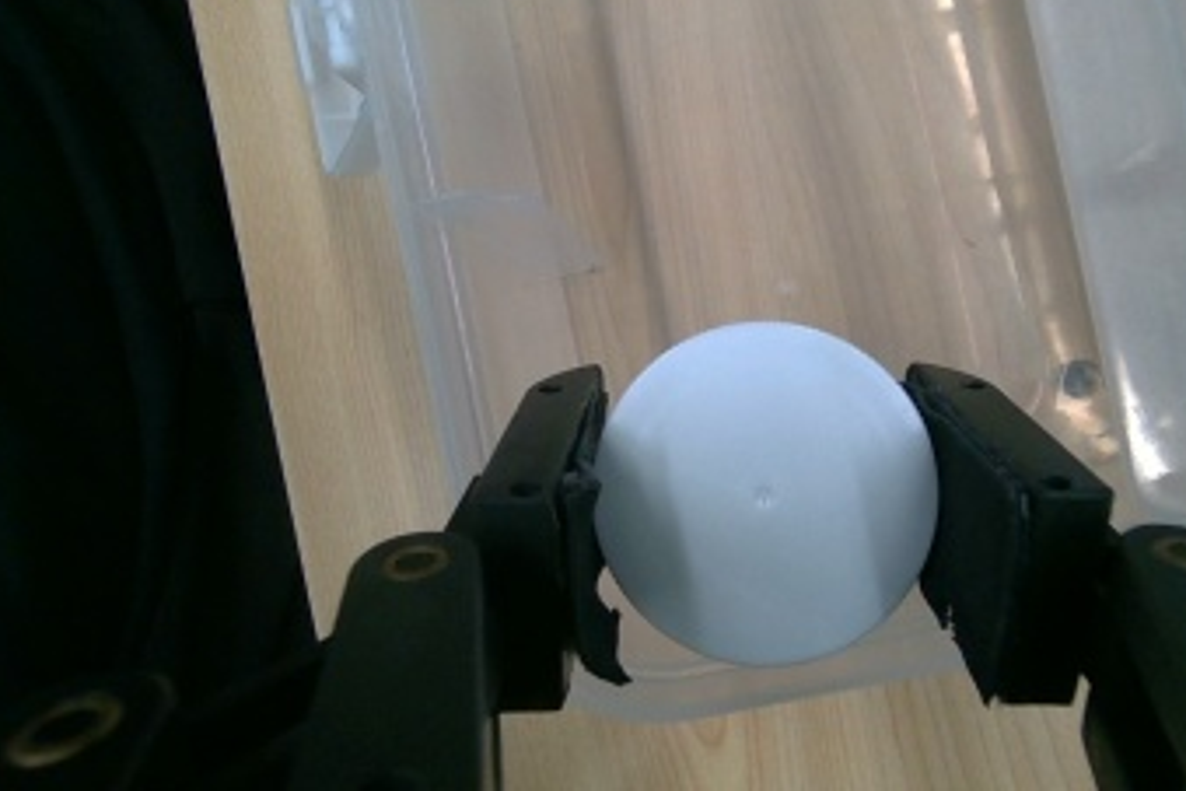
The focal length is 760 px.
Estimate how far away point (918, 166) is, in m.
0.231
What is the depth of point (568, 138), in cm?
23.7
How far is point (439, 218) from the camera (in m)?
0.239
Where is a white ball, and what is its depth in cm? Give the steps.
Pixel: (767, 509)
Endpoints: (767, 323), (767, 663)
Size in pixels = 663 - 323 = 340 px
True size ≈ 3.4 cm
Distance from the camera = focal length * true size / size in pixels = 760 * 3.4 / 340 = 7.6 cm
